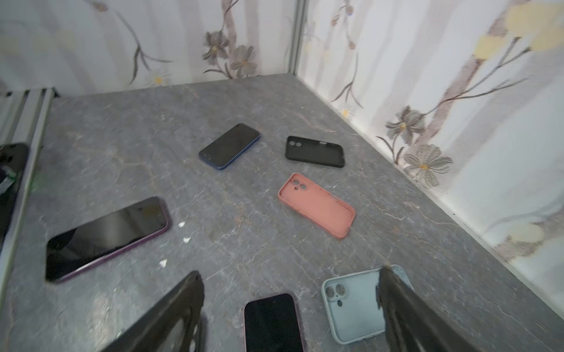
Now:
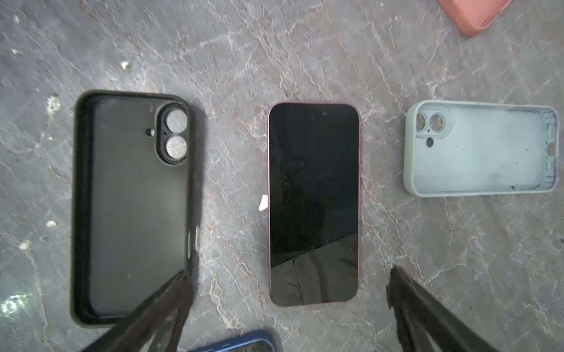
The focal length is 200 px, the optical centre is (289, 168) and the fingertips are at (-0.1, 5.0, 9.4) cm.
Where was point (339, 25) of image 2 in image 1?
[276, 250]
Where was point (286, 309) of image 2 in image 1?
out of view
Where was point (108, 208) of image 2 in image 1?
out of view
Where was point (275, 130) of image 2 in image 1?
[248, 320]
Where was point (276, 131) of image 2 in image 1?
[248, 321]
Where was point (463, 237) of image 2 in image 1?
out of view
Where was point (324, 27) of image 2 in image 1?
[269, 253]
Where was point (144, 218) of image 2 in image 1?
out of view
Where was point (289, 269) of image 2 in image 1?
out of view
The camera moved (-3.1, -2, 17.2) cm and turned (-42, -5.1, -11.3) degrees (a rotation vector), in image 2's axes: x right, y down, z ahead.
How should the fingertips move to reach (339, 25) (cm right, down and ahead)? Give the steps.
Same point in image 1: (276, 250)
Lens distortion: small, but non-square pixels can throw off triangulation
Depth ~ 16.1 cm
Right of the camera ~ 4.0 cm
Down from the camera ~ -10.9 cm
From the fingertips = (right, down, depth) - fingertips = (4.0, -10.9, 16.1) - (-0.1, 5.0, 9.4) = (4.1, -15.9, 6.7) cm
Is that point where the fingertips would close? no
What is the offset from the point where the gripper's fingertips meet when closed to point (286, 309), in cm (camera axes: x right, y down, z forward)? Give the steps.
Same point in image 1: out of view, so can't triangulate
Depth ~ 16.0 cm
Right of the camera ~ -0.2 cm
Down from the camera ~ 10.6 cm
From the fingertips = (right, down, depth) - fingertips = (-0.2, 10.6, 16.0) - (-0.1, 5.0, 9.4) = (-0.1, 5.6, 6.6) cm
Is that point where the fingertips would close? no
